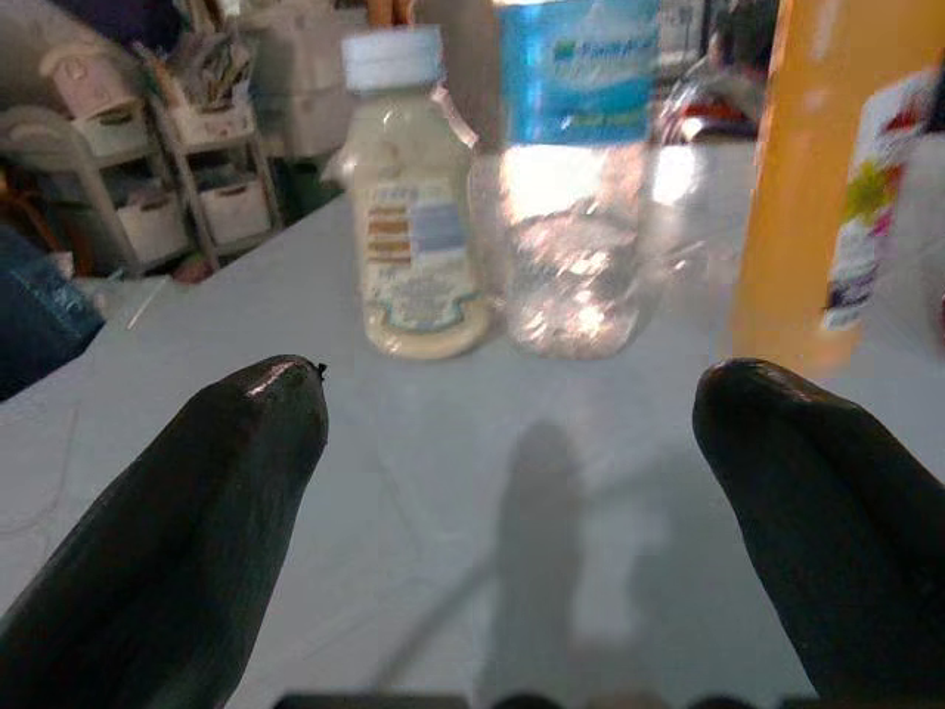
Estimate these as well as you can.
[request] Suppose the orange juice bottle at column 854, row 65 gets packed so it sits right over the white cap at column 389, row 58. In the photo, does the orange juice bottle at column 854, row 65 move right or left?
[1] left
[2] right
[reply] 1
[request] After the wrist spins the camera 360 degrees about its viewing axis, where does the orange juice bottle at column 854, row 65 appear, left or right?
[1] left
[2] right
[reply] 2
